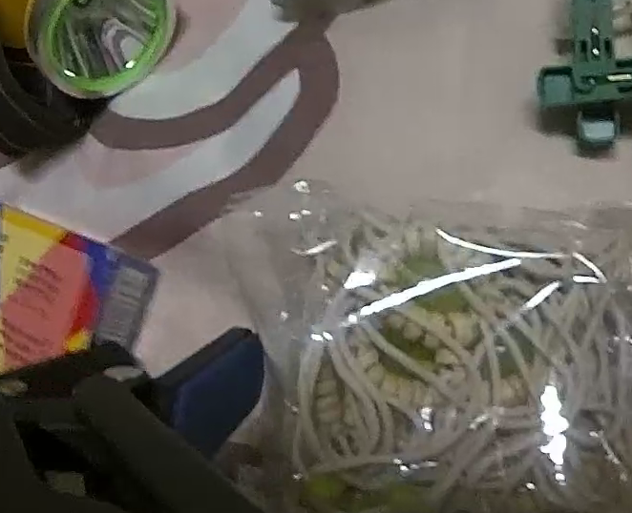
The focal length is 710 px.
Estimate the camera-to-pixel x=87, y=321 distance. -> 19.0 centimetres.
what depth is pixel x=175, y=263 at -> 20.6 centimetres.
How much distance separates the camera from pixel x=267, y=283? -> 19.0 centimetres.
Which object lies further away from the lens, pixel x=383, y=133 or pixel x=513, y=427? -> Pixel x=383, y=133.
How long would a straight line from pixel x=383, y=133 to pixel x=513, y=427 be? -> 9.1 centimetres.
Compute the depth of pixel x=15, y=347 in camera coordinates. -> 19.9 centimetres.
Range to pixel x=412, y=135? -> 18.9 centimetres.
